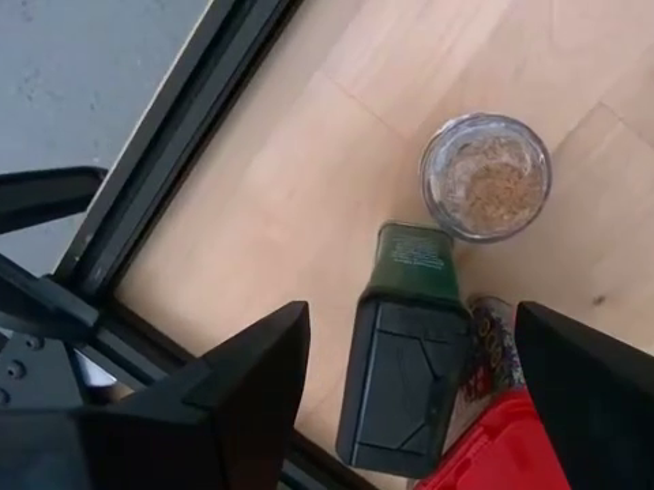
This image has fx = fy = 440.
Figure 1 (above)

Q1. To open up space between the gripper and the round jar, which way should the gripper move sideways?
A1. left

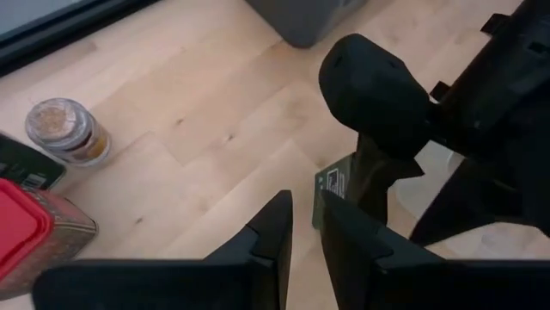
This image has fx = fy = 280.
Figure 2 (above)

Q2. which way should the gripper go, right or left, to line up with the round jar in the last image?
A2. left

